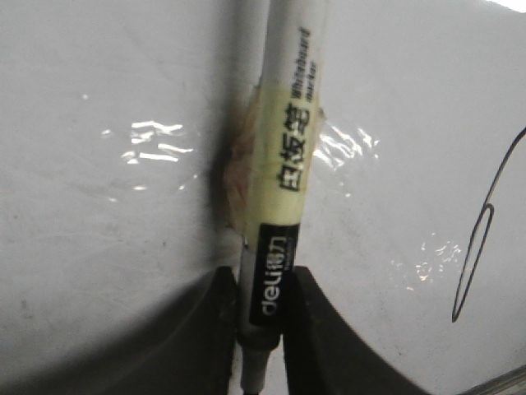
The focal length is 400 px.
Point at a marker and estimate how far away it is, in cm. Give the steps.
Pixel: (285, 123)
Endpoints: (248, 192), (304, 199)
Apparent span = √((304 - 248)² + (199 - 192)²) = 56 px
Real span ≈ 1.3 cm
Distance = focal length · real span / apparent span = 400 · 1.3 / 56 = 9.3 cm
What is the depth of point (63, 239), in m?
0.10
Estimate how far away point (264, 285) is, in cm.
9.3
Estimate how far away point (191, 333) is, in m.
0.08
